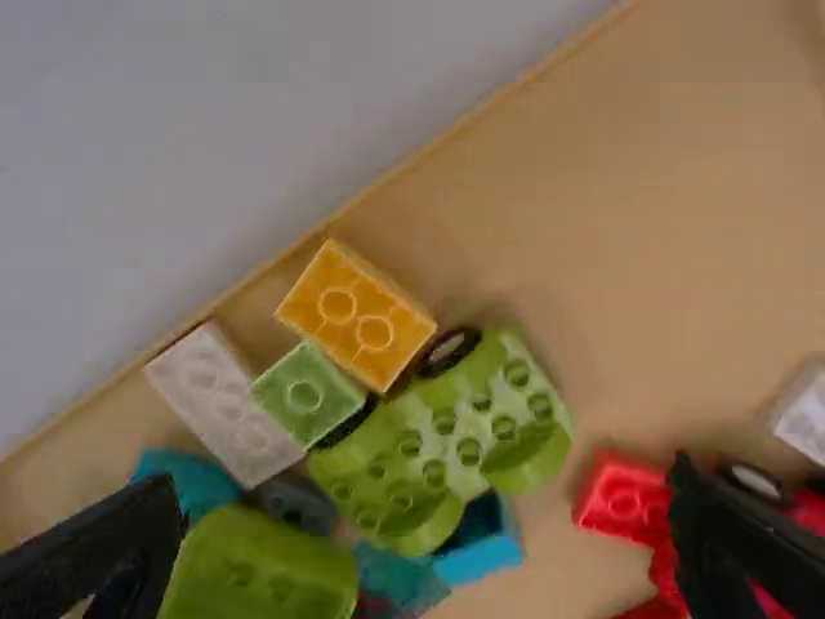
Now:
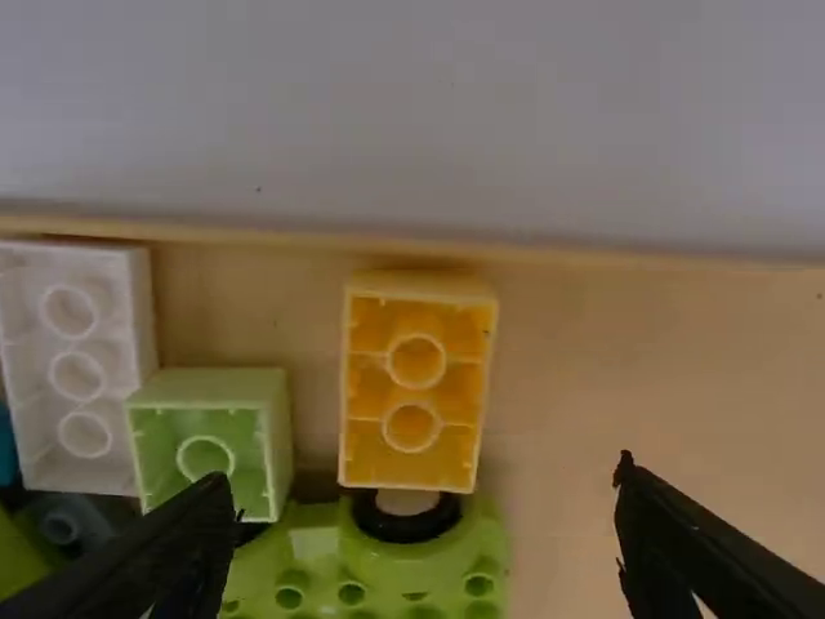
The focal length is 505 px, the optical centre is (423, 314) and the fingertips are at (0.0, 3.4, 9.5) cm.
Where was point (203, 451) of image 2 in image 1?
[302, 391]
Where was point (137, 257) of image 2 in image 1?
[210, 327]
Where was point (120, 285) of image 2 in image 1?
[215, 348]
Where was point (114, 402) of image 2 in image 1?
[257, 415]
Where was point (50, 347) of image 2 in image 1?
[207, 400]
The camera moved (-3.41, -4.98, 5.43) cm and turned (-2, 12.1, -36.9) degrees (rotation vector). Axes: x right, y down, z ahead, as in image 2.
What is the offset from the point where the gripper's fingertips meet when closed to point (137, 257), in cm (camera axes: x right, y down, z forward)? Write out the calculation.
In image 1: (210, 327)
Lens distortion: small
Corrected for the turn = (210, 327) rotated by (2, -12.1, 36.9) degrees = (123, 129)
Shift in y = 129 - 257 = -128 px
Pixels from centre = 129 - 314 = -185 px
Depth = (focal length × move down - pixels from centre × move ahead) / shift = (505 × (-4.98) - (-185) × 5.43) / (-128) = (-2514.9 - (-1004.55)) / (-128) = -1510.35 / (-128) = 11.8 cm
Right of the camera = (x - centre x) × depth / focal length = (137 - 423) × 11.8 / 505 = -6.7 cm
Down from the camera = (y - centre y) × depth / focal length = (257 - 314) × 11.8 / 505 = -1.3 cm
From the fingertips = (right, down, depth) - fingertips = (-6.7, -1.3, 11.8) - (0.0, 3.4, 9.5) = (-6.7, -4.7, 2.3) cm
Is that point where the fingertips would close? no
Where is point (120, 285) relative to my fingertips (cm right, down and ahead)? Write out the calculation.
In image 1: (215, 348)
Lens distortion: small
Corrected for the turn = (215, 348) rotated by (2, -12.1, 36.9) degrees = (114, 151)
Shift in y = 151 - 285 = -134 px
Pixels from centre = 151 - 314 = -163 px
Depth = (focal length × move down - pixels from centre × move ahead) / shift = (505 × (-4.98) - (-163) × 5.43) / (-134) = (-2514.9 - (-885.09)) / (-134) = -1629.81 / (-134) = 12.2 cm
Right of the camera = (x - centre x) × depth / focal length = (120 - 423) × 12.2 / 505 = -7.3 cm
Down from the camera = (y - centre y) × depth / focal length = (285 - 314) × 12.2 / 505 = -0.7 cm
From the fingertips = (right, down, depth) - fingertips = (-7.3, -0.7, 12.2) - (0.0, 3.4, 9.5) = (-7.3, -4.1, 2.7) cm
Is that point where the fingertips would close? no
